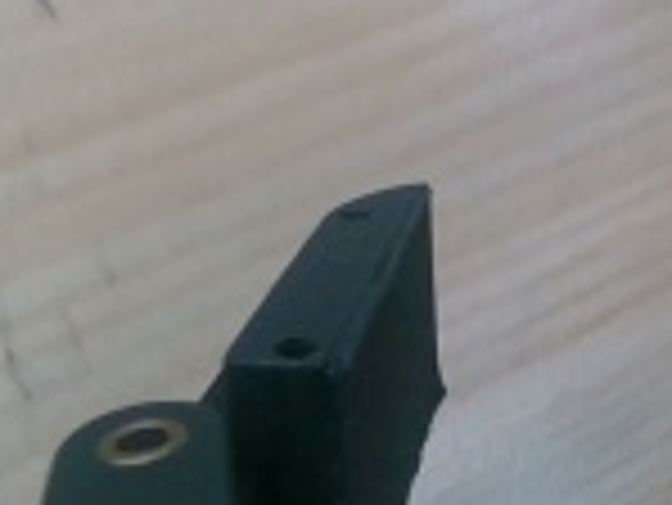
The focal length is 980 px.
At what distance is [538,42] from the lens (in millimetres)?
182

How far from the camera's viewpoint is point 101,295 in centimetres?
16.1

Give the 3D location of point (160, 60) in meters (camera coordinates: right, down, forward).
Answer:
(-0.030, -0.035, 0.186)

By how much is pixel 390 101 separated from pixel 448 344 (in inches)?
1.94

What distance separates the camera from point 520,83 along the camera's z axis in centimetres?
17.7

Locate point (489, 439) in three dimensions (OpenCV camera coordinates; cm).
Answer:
(2.2, 2.7, 14.3)

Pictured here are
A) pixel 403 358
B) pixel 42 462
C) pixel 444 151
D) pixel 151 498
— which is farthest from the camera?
pixel 444 151

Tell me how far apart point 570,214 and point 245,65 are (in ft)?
0.215

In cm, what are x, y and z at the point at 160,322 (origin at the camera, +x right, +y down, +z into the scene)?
(-2.5, 1.0, 15.8)

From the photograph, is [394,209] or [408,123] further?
[408,123]

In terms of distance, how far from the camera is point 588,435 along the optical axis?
0.465 ft

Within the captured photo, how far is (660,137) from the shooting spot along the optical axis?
16.8cm

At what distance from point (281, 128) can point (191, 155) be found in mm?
16

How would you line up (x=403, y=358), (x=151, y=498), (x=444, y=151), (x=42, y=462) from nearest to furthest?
(x=151, y=498)
(x=403, y=358)
(x=42, y=462)
(x=444, y=151)

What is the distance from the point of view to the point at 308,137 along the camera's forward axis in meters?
0.174

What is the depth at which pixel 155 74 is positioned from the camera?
0.184m

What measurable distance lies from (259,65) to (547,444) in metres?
0.087

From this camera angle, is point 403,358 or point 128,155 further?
point 128,155

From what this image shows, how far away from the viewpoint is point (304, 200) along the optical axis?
0.549 feet

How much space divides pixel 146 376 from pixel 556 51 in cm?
9.2

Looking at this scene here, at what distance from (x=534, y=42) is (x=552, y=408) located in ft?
0.242

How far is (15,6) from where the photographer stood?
19.6cm

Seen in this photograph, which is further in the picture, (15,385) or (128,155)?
(128,155)
